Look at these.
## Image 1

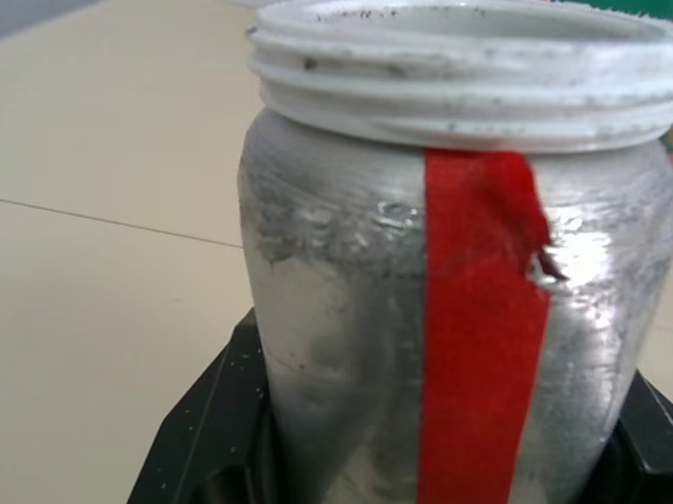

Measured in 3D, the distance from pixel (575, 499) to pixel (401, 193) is 4.3 cm.
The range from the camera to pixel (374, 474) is 5.7 cm.
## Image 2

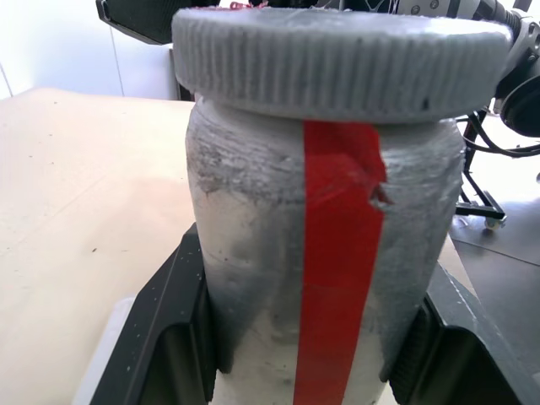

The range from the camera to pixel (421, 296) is 6.0 cm.
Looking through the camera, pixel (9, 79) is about 69.9 cm away.
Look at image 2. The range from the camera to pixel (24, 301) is 24.8 cm.
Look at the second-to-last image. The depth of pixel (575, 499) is 6.0 cm.
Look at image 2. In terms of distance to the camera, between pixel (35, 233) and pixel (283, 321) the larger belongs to pixel (35, 233).
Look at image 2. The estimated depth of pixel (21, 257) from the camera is 29.0 cm.
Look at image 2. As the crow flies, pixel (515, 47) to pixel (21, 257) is 43.3 cm.
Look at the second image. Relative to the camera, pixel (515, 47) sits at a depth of 23.9 cm.
